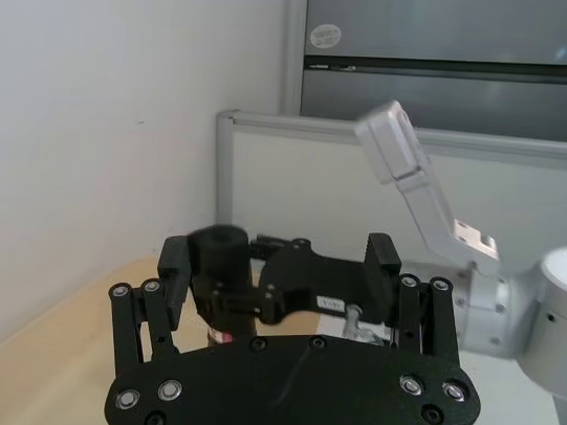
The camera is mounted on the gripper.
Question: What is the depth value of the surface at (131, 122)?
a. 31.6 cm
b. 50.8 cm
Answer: b.

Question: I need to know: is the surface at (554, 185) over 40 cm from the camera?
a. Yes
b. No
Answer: a.

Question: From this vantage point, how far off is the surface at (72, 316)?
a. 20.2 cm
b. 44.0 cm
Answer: b.

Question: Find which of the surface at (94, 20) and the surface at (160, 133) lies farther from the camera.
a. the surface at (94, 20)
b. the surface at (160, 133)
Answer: b.

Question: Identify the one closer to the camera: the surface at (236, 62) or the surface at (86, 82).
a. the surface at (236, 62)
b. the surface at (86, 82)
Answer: b.

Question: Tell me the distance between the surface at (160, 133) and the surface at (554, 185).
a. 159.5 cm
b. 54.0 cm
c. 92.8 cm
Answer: b.

